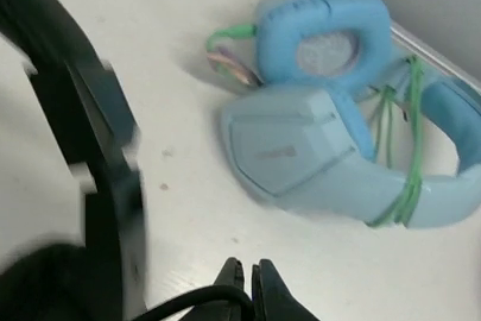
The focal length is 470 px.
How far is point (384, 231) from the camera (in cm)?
41.2
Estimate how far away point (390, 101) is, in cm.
42.3
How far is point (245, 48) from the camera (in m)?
0.362
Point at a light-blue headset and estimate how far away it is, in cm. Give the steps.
Pixel: (301, 148)
Opposite edges: (241, 26), (450, 224)
Size in the image = √((450 − 241)² + (224 − 26)²) = 288 px
Real size ≈ 20.0 cm
Distance = focal length × real size ÷ size in the image = 470 × 20.0 ÷ 288 = 32.6 cm
